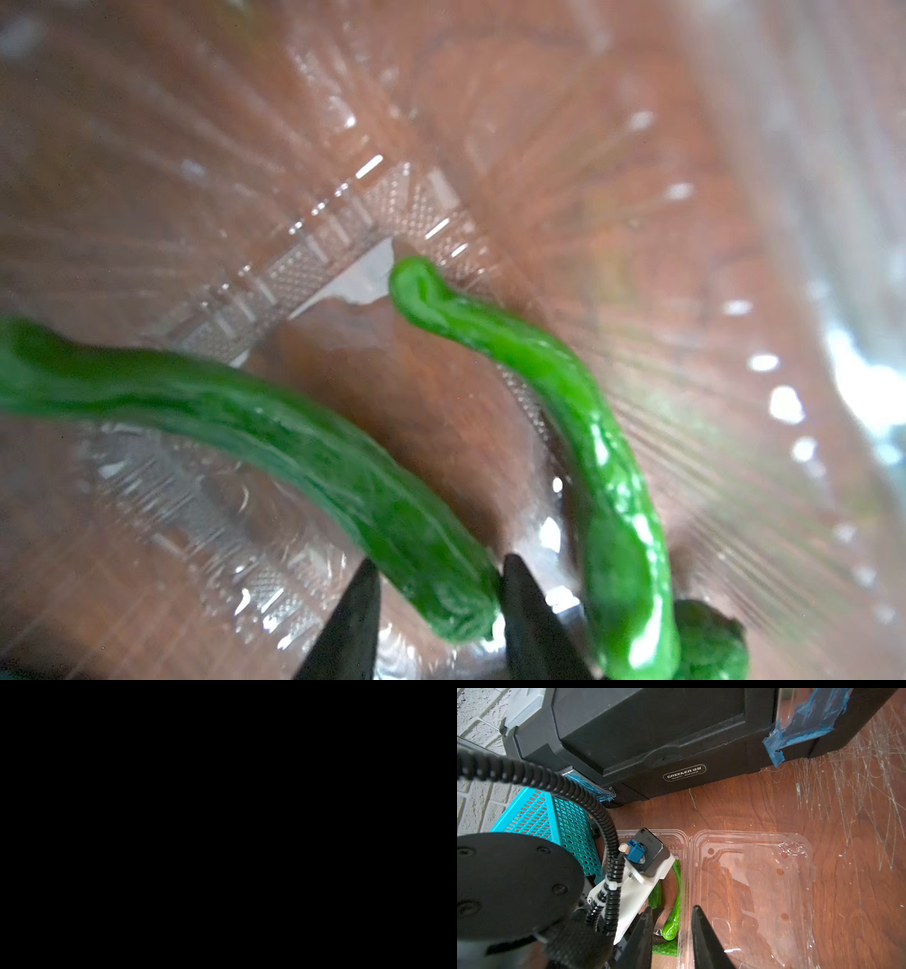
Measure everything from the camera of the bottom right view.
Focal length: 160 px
the black toolbox located at [652, 736] vertical displacement from fingertip boresight, wrist camera = Up by 9.3 centimetres.
horizontal and vertical fingertip correction for the pepper located at [672, 925] = Left by 0.7 centimetres, down by 12.3 centimetres.
the black toolbox located at [652, 736] left or right of hand = Left.
required lateral move for the teal perforated basket located at [537, 814] = Left.
the teal perforated basket located at [537, 814] along-axis distance ahead of gripper = 24.5 centimetres.
